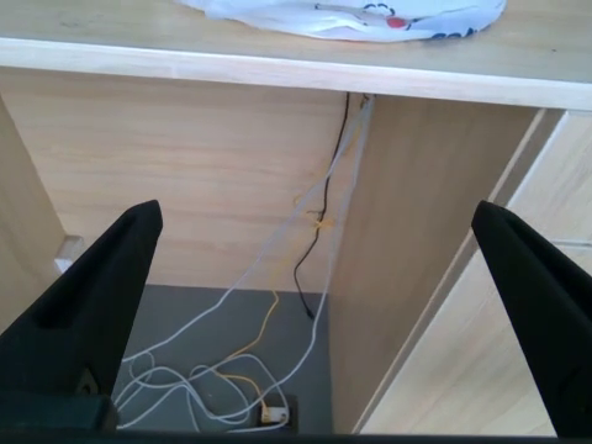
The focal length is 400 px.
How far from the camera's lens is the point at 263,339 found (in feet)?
3.75

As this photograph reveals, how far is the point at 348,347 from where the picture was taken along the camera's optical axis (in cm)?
91.2

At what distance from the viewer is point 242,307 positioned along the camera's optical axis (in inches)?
47.18

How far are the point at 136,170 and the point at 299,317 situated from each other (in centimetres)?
59.0

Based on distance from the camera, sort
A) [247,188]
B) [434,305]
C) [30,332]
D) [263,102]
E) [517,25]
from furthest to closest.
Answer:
[247,188] → [263,102] → [434,305] → [517,25] → [30,332]

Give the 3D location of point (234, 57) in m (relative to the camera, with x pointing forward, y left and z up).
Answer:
(0.266, 0.038, 0.103)

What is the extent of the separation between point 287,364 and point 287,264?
0.874ft

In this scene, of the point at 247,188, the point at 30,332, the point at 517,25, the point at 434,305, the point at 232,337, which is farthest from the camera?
the point at 232,337

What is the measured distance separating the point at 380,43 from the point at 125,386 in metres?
1.06

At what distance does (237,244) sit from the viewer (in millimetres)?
1114

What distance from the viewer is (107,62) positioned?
26.9 cm

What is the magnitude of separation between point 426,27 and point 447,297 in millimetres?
279

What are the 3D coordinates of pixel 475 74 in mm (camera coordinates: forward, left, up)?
(273, -116, 94)

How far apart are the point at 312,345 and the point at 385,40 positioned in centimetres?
96.9

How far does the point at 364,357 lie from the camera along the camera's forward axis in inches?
30.32

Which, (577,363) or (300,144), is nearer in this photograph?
(577,363)

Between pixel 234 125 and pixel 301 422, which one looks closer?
pixel 234 125

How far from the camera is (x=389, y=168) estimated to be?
69.3 centimetres

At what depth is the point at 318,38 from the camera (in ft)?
0.95

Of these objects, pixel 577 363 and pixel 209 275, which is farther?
pixel 209 275

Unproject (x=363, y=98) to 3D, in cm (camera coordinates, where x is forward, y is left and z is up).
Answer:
(77.0, -12.4, 22.3)

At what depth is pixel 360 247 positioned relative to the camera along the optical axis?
0.85 meters
